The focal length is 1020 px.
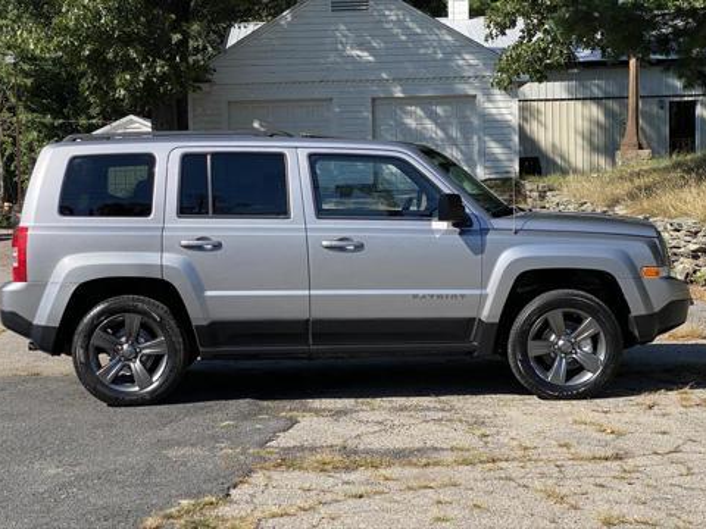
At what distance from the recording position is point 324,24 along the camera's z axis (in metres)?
21.2

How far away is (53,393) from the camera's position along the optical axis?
25.8ft

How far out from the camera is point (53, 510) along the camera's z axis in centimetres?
502

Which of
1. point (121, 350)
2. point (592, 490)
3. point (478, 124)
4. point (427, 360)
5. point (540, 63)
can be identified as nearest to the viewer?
point (592, 490)

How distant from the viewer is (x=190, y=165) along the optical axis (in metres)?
7.23

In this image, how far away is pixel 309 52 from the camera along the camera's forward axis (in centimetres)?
2111

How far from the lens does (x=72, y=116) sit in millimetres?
45077

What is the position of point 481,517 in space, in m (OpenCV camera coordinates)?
(0.61, 1.21, 4.86)

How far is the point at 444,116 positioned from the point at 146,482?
16.5 meters

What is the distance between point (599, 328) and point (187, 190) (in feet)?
10.1

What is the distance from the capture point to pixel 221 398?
759 centimetres

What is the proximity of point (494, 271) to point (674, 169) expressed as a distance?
11.6 m

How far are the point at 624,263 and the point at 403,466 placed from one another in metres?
2.50

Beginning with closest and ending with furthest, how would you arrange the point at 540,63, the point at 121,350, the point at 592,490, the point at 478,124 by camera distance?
the point at 592,490, the point at 121,350, the point at 540,63, the point at 478,124

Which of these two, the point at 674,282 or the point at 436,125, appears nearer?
the point at 674,282

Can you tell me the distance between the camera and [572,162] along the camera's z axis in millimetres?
27426

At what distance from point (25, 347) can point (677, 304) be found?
614 centimetres

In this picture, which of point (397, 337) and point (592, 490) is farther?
point (397, 337)

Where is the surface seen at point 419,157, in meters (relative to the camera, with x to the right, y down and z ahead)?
(0.48, -0.77, 7.33)

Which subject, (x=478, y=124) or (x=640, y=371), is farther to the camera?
(x=478, y=124)

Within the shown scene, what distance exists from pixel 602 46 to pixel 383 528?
1130 centimetres

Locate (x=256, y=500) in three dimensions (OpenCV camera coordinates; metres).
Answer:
(-0.49, 1.20, 5.15)

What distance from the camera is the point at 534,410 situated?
23.1 feet
